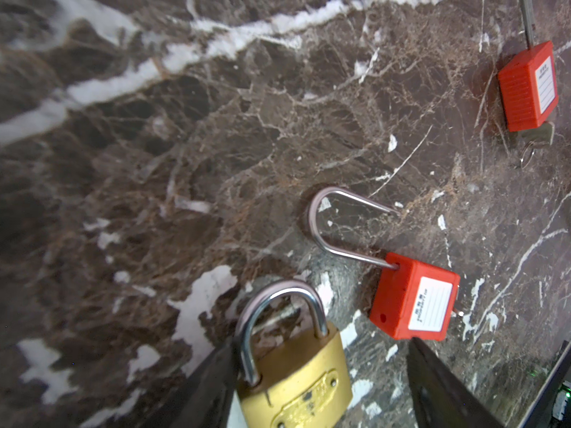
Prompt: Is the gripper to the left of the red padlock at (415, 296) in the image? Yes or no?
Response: yes

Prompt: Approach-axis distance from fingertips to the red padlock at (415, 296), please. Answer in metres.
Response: 0.032

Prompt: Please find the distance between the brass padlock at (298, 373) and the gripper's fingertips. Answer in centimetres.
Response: 1.2

